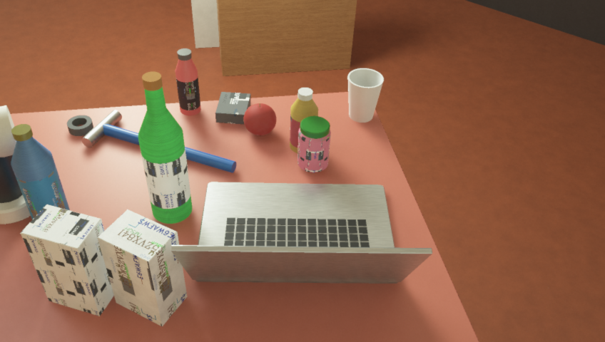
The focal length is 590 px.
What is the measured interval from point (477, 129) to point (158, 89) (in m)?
2.17

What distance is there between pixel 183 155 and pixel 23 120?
52.2 cm

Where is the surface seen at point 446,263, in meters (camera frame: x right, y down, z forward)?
(0.540, 0.345, 2.187)

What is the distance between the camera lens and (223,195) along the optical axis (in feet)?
3.77

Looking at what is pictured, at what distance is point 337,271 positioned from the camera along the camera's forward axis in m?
0.92

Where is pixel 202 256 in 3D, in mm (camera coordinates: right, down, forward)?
(-142, 122, 828)

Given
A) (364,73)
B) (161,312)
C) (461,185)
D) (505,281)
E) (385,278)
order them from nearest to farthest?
(161,312) < (385,278) < (364,73) < (505,281) < (461,185)

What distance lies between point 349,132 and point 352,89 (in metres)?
0.10

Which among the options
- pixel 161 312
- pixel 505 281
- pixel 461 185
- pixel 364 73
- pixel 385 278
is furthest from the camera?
pixel 461 185

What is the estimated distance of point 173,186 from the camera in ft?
3.43

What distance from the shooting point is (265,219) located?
43.48 inches

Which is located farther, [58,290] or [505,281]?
[505,281]

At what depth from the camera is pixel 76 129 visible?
1276 mm

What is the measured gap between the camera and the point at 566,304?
2.07 metres

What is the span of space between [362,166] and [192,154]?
1.177ft

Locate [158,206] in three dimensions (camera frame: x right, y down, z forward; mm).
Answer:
(-264, 65, 1077)

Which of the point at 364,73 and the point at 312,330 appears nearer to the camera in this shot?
the point at 312,330

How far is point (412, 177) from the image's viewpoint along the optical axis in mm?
2538

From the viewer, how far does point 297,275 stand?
957 mm

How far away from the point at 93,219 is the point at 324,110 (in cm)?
67.3

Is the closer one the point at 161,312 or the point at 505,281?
the point at 161,312

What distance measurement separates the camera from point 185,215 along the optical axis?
3.642 feet

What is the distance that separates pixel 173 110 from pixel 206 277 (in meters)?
0.53
